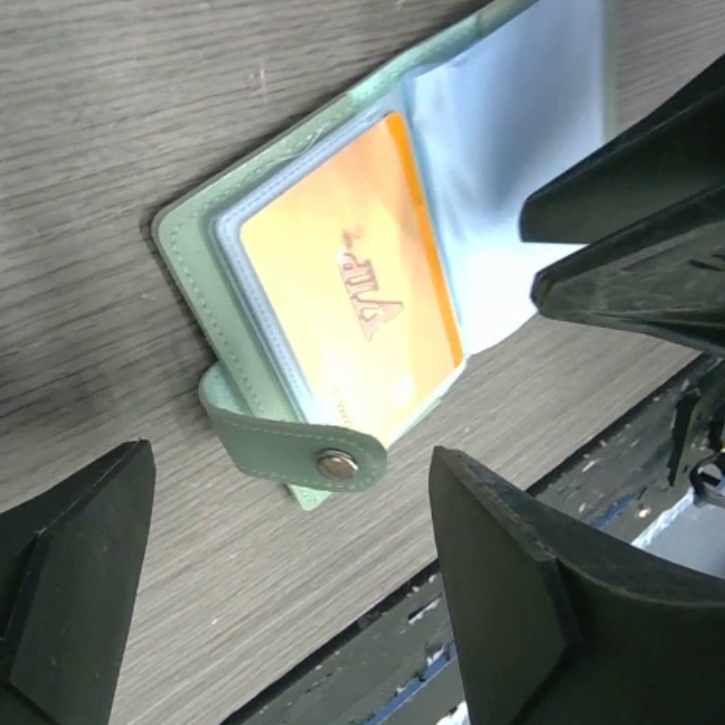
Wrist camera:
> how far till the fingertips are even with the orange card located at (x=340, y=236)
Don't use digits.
five centimetres
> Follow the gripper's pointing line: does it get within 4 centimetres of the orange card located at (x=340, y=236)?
yes
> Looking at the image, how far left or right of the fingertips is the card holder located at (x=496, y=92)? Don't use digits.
six centimetres to the right
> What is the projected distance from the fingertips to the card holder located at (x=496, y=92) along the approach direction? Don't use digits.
ten centimetres
